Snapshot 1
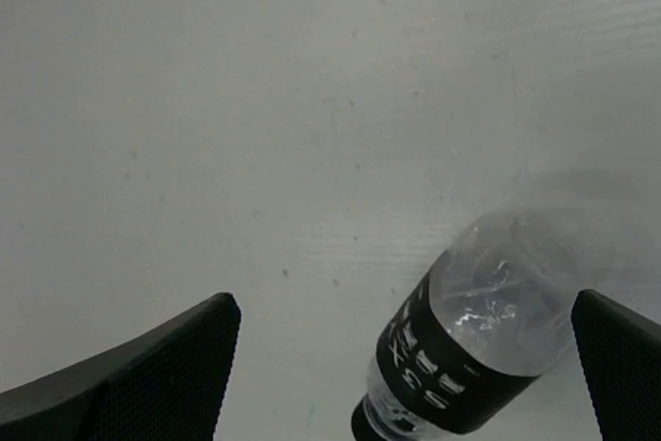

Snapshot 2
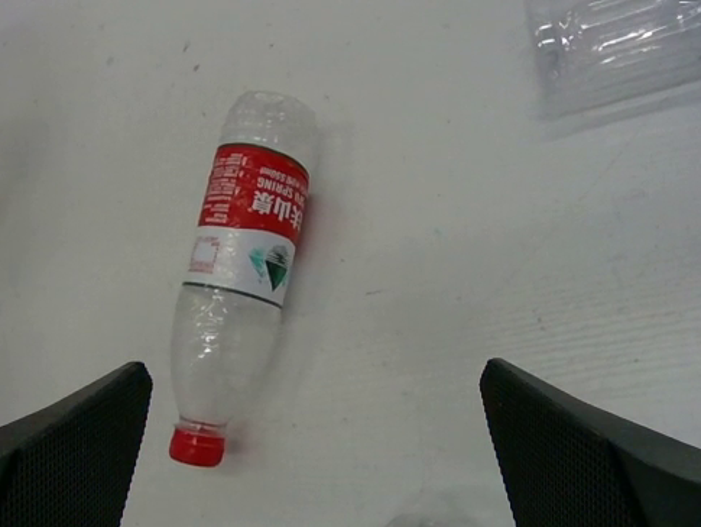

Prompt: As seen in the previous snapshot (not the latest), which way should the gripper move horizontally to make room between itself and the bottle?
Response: left

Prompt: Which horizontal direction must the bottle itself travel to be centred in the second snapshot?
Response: right

